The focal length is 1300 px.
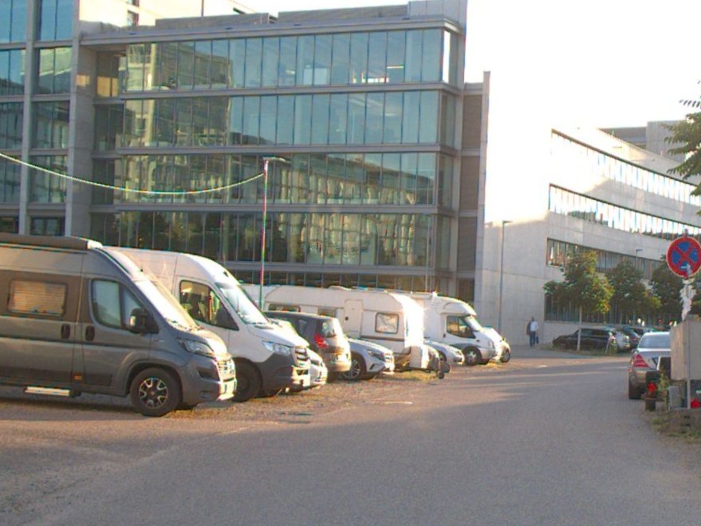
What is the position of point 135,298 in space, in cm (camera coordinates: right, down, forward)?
(-329, 53, 2054)

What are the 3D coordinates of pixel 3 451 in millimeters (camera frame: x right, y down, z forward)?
(-3551, 1868, 13863)

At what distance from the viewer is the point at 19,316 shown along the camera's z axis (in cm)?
2063

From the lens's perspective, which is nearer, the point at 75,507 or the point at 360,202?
the point at 75,507

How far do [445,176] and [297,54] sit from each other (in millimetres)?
11964

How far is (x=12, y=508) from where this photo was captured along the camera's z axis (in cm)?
1050

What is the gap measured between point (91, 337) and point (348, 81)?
60.2 m

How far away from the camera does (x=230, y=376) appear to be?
21.2 metres

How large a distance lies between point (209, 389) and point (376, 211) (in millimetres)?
57588

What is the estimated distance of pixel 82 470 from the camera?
13.0 m

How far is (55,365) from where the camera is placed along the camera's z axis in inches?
808

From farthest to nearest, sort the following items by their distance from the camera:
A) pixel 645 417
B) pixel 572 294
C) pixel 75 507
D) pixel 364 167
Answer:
pixel 364 167, pixel 572 294, pixel 645 417, pixel 75 507

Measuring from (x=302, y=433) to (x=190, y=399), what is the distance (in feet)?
11.5

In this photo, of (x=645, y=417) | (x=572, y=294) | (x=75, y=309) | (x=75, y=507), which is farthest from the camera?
(x=572, y=294)

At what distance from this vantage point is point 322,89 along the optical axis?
80.0m

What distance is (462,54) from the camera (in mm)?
78042

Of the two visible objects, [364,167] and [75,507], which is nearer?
[75,507]

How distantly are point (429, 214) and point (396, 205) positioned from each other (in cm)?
269

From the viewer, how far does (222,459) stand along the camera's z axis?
46.5ft

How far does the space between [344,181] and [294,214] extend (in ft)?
12.9

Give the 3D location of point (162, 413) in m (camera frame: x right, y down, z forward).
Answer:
(-2.85, 2.21, 20.26)

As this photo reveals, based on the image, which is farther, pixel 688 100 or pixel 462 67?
pixel 462 67

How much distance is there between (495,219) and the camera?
75576 millimetres
